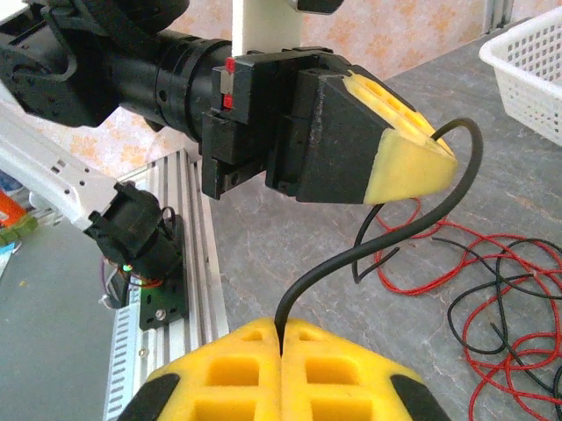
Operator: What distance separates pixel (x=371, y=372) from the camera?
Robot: 0.065 m
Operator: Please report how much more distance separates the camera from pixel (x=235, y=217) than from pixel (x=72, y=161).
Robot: 0.156 m
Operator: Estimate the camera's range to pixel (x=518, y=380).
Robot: 0.297 m
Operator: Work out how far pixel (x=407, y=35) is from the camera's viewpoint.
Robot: 0.710 m
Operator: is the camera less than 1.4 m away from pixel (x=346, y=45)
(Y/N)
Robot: Y
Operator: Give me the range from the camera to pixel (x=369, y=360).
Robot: 0.069 m
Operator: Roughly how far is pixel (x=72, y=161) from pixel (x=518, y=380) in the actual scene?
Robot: 0.503 m
